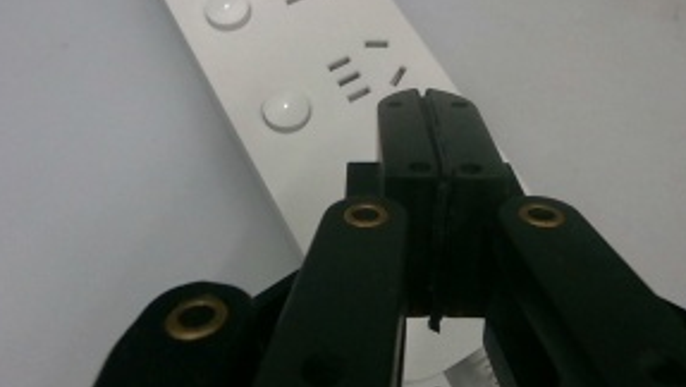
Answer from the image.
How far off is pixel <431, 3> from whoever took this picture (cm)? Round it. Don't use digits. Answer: twenty-one centimetres
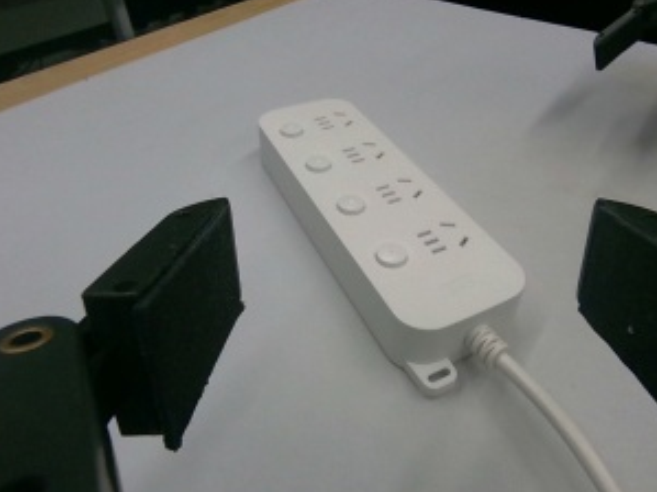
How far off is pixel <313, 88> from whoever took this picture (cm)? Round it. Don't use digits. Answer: forty-two centimetres
